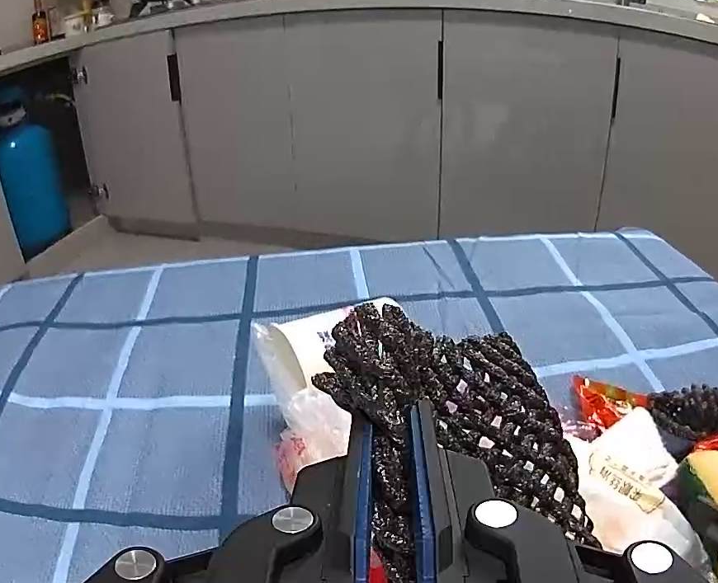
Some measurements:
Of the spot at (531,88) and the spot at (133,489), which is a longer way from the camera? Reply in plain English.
The spot at (531,88) is the more distant one.
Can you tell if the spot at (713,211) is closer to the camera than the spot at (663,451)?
No
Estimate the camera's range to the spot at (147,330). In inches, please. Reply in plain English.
About 17.1 in from the camera.
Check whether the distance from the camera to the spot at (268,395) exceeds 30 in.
No
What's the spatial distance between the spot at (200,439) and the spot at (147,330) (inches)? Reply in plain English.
roughly 5.9 in
